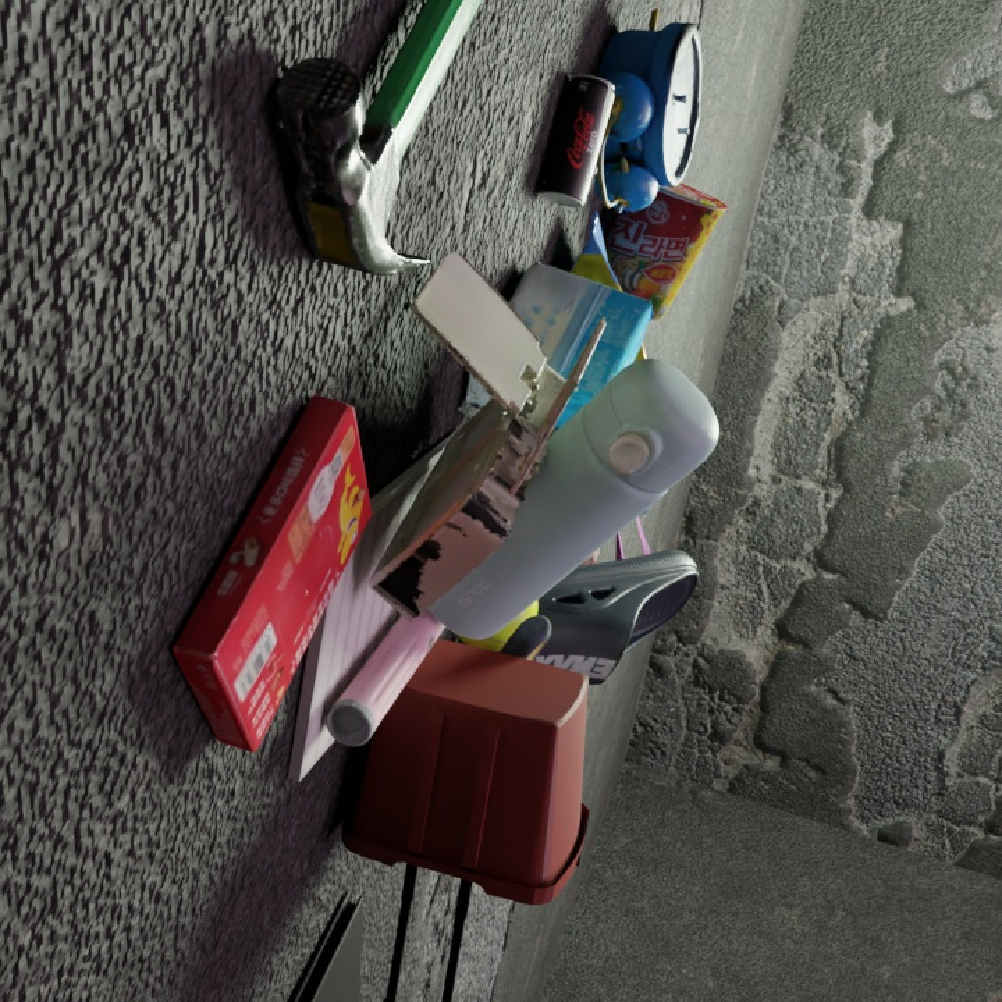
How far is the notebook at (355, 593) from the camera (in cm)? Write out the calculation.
Edge pixels: (444, 437), (295, 782)
Real size parallel to the image plane ≈ 21.7 cm
Size in pixels = sqrt((444 - 295)^2 + (782 - 437)^2) = 376 px
Focal length ≈ 1280 px
Distance = focal length * real size / size in pixels = 1280 * 21.7 / 376 = 73.9 cm
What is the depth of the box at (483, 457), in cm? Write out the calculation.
Edge pixels: (511, 309), (376, 592)
Real size parallel to the image plane ≈ 16.1 cm
Size in pixels = sqrt((511 - 376)^2 + (592 - 309)^2) = 314 px
Distance = focal length * real size / size in pixels = 1280 * 16.1 / 314 = 65.6 cm
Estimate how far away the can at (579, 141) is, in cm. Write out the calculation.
Edge pixels: (594, 75), (559, 203)
Real size parallel to the image plane ≈ 8.8 cm
Size in pixels = sqrt((594 - 559)^2 + (203 - 75)^2) = 133 px
Distance = focal length * real size / size in pixels = 1280 * 8.8 / 133 = 84.7 cm
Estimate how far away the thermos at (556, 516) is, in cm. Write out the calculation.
Edge pixels: (439, 622), (695, 384)
Real size parallel to the image plane ≈ 19.5 cm
Size in pixels = sqrt((695 - 439)^2 + (622 - 384)^2) = 350 px
Distance = focal length * real size / size in pixels = 1280 * 19.5 / 350 = 71.3 cm
